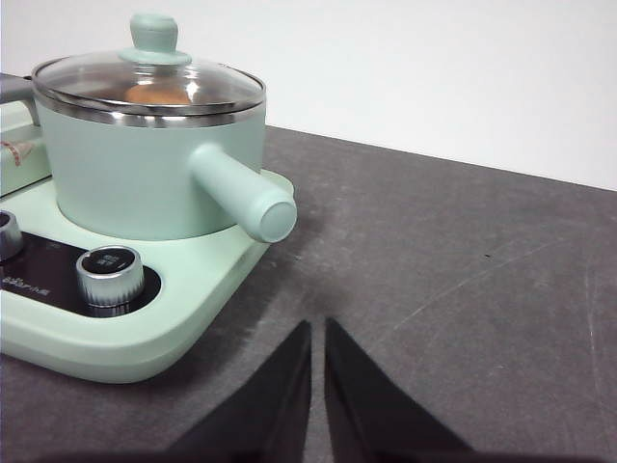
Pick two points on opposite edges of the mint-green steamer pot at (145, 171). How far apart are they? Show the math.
Real size ~ 14.8 cm
Edges: (50, 162), (264, 115)
Size in pixels = sqrt((264 - 50)**2 + (162 - 115)**2) = 219 px
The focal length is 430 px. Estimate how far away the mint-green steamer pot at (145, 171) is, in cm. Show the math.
Depth = focal length * real size / size in pixels = 430 * 14.8 / 219 = 29.1 cm
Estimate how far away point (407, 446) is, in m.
0.07
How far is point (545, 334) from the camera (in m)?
0.35
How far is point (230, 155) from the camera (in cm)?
29.4
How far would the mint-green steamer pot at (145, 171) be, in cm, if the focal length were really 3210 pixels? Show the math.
Depth = focal length * real size / size in pixels = 3210 * 14.8 / 219 = 216.9 cm
